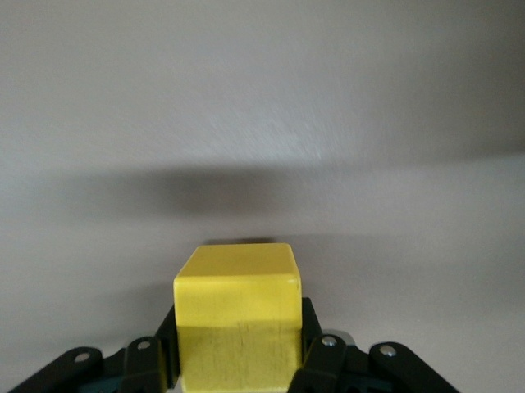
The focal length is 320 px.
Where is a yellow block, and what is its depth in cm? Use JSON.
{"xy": [238, 291], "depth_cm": 11.9}
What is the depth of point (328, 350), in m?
0.11
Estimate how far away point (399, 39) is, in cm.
18.1
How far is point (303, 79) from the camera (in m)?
0.18
